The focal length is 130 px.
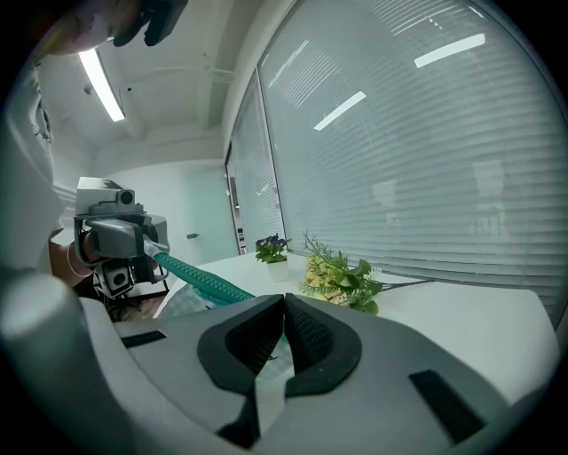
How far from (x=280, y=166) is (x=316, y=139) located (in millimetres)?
291

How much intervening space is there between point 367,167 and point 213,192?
103.46 inches

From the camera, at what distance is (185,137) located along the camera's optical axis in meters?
2.076

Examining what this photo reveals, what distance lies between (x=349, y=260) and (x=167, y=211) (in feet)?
9.089

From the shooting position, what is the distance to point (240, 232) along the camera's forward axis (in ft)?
8.537

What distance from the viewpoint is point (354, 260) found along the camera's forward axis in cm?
43.1

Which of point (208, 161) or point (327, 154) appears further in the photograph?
point (208, 161)

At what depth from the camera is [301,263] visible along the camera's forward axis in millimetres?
551

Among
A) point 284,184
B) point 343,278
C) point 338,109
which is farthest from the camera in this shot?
point 284,184

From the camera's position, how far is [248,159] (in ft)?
3.901

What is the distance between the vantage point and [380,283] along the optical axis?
0.210 metres

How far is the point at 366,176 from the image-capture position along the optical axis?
344mm

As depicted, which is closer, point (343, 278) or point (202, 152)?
point (343, 278)

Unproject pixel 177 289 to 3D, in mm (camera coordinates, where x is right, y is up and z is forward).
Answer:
(-426, -238, 424)

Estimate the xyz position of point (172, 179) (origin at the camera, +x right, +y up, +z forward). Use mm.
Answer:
(-2071, 925, 1965)

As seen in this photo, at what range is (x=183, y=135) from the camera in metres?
2.046

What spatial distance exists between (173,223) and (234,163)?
153.1 centimetres

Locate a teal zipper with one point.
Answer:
[201,278]
